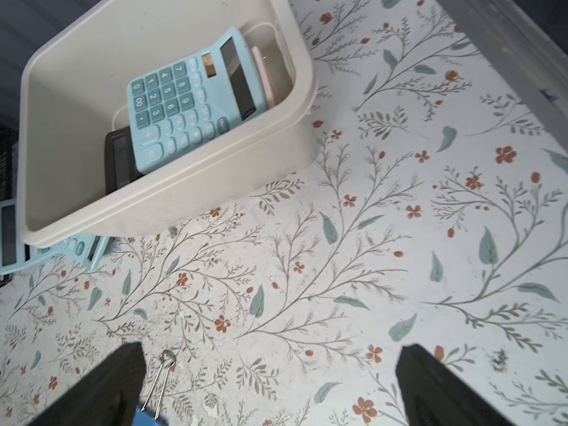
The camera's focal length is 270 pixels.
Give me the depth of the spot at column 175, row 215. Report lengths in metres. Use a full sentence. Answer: From where the picture was taken, the spot at column 175, row 215 is about 0.304m away.
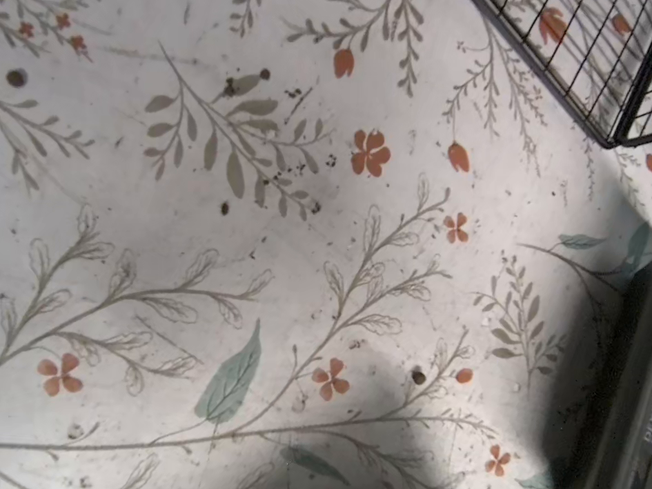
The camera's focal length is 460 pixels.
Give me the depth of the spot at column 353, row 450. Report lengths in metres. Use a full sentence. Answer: From where the picture was taken, the spot at column 353, row 450 is about 0.166m away.
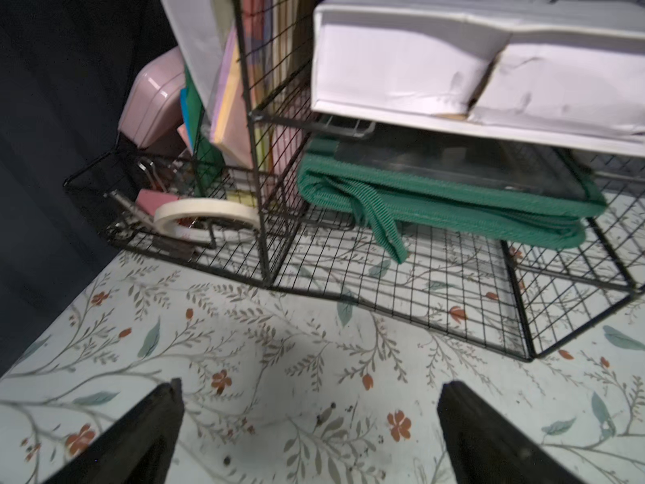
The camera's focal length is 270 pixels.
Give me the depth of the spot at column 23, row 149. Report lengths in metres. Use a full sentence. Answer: From where the picture was taken, the spot at column 23, row 149 is about 0.222m away.
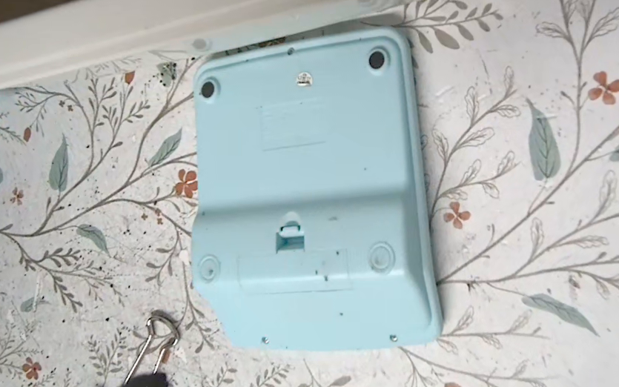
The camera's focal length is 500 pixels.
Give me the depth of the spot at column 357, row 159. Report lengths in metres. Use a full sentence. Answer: From where the picture was taken, the spot at column 357, row 159 is about 0.229m away.
